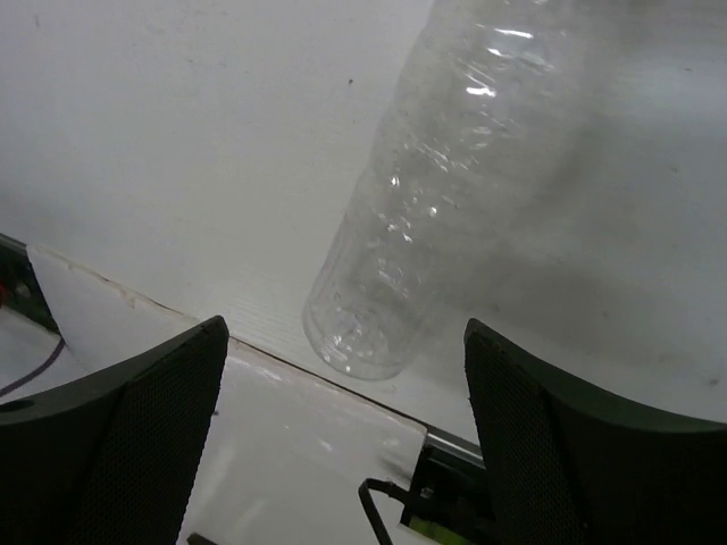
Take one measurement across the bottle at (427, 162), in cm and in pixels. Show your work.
Physical span ≈ 7.7 cm
Opposite edges: (375, 138), (522, 207)
Apparent span = √((522 − 375)² + (207 − 138)²) = 162 px
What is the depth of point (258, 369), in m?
0.347
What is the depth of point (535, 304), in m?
0.222
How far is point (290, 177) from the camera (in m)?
0.252
